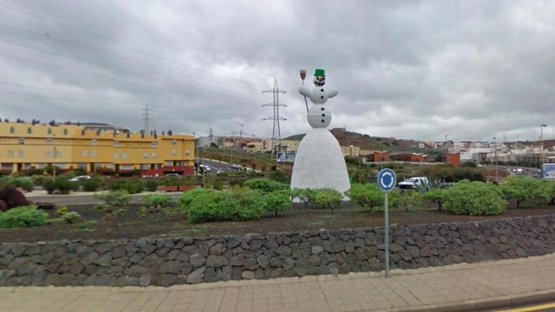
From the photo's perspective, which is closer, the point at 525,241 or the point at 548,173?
the point at 525,241

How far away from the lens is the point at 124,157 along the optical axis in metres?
47.1

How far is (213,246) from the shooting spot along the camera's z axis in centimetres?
496

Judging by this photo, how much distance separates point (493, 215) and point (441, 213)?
3.99 ft

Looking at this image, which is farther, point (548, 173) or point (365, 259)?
point (548, 173)

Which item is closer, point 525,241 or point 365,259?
point 365,259

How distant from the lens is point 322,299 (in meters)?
4.15

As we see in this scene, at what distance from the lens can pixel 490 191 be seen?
8.06 m

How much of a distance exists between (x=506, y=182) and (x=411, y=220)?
5533 mm

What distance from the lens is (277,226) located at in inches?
271

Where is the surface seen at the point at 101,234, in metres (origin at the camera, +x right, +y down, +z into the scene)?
(-4.03, 1.79, 6.53)

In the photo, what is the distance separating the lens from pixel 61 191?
27.1m

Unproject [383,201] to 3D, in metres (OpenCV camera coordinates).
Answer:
(3.07, 1.32, 8.28)

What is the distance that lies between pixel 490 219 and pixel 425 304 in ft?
14.1

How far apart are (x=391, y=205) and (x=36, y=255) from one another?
26.8ft

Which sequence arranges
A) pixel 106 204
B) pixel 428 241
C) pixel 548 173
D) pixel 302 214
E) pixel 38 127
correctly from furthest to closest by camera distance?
1. pixel 38 127
2. pixel 548 173
3. pixel 106 204
4. pixel 302 214
5. pixel 428 241

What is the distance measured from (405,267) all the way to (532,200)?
7.71 metres

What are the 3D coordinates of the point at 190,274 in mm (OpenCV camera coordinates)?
(-1445, 1971, 4746)

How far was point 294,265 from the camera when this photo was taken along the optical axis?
4988 millimetres

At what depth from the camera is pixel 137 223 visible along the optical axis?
8.28 metres

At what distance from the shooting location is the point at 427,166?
43344 mm

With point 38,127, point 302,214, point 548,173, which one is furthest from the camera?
point 38,127

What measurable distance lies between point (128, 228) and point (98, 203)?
11.4m
